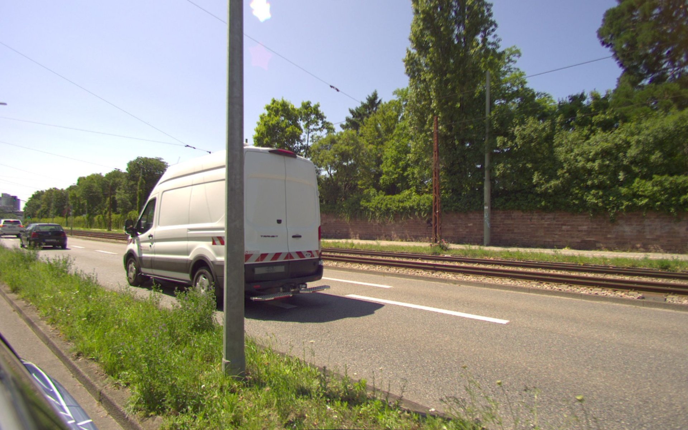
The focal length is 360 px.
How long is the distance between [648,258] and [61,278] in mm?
17785

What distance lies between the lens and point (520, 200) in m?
20.2

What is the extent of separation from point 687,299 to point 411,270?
6072 millimetres

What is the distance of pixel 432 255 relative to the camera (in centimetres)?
1438

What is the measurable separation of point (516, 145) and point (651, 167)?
5955mm

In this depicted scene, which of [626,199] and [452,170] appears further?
[452,170]

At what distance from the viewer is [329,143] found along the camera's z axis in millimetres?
30630

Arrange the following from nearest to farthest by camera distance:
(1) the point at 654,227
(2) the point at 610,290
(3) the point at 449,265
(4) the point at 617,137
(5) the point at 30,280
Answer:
(5) the point at 30,280, (2) the point at 610,290, (3) the point at 449,265, (1) the point at 654,227, (4) the point at 617,137

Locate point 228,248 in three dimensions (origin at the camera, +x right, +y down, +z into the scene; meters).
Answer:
(-1.74, 0.53, 5.60)

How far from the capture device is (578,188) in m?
18.3

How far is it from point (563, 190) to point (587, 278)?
12343 millimetres

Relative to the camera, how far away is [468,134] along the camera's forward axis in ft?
71.3

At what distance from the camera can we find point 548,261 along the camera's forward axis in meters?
13.0

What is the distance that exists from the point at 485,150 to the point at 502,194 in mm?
2768

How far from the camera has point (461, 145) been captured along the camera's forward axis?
72.2ft

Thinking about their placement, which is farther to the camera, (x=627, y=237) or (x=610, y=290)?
(x=627, y=237)

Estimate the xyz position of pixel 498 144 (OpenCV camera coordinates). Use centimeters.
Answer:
(908, -381, 2035)

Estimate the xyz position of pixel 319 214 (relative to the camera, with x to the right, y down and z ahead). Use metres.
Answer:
(-0.30, 0.01, 5.71)

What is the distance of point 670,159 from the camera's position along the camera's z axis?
16.2 meters

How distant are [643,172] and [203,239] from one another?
2037cm

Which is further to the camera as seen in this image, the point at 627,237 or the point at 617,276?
the point at 627,237

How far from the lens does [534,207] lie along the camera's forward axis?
19738mm

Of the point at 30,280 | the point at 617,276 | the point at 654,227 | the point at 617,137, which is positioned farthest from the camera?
the point at 617,137
